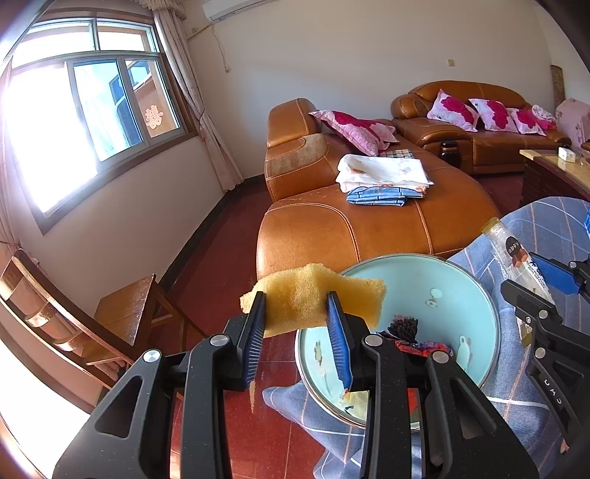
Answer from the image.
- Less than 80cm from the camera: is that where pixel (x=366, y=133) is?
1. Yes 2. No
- 2.
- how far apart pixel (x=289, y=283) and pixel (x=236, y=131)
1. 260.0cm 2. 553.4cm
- 1.
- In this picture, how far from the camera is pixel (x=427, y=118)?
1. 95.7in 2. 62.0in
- 2.
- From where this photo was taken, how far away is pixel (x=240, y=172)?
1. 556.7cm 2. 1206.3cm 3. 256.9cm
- 3.
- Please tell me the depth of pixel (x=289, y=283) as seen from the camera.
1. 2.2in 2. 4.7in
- 2.
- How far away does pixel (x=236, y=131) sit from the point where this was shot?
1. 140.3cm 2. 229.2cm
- 2.
